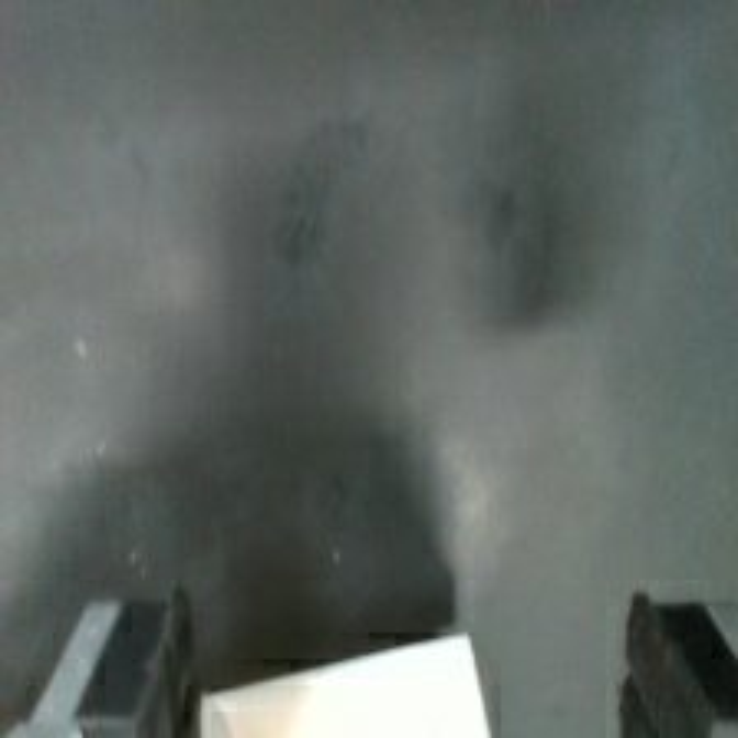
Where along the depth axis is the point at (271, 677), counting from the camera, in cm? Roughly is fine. 12 centimeters
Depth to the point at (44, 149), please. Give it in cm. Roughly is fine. 8 centimeters
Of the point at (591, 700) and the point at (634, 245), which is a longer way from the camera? the point at (591, 700)
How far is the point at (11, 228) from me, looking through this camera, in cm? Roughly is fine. 8 centimeters
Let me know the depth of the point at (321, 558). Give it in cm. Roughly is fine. 11 centimeters
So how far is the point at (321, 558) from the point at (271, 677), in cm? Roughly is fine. 2 centimeters
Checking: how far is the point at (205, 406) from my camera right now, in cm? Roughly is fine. 10 centimeters
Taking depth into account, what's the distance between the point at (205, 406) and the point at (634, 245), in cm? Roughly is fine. 8 centimeters
